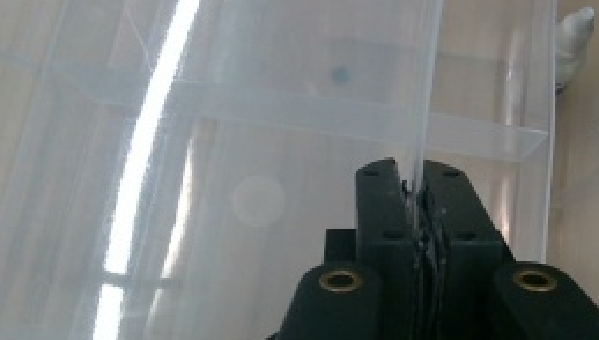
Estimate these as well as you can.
What distance is there between the spot at 461,322 and the spot at 230,299, in centimeters? No need to be exact.
Answer: Roughly 15 centimetres
Determine whether the spot at 461,322 or the spot at 257,123 is closer to the camera.
Answer: The spot at 461,322
Report the depth value at the spot at 452,287. Measure in centimeters. No need to be exact.
Answer: Roughly 8 centimetres
Depth reading at the spot at 119,170, in centimeters? No need to be exact.
Answer: Roughly 24 centimetres
How far is the spot at 119,170 to the spot at 72,269, in centimeters? No need to be exact.
Answer: Roughly 5 centimetres
Does the spot at 126,338 lie beyond 45 centimetres of the camera?
Answer: No
Say the depth of the spot at 230,299. Measure in centimeters. No need to be exact.
Answer: Roughly 22 centimetres
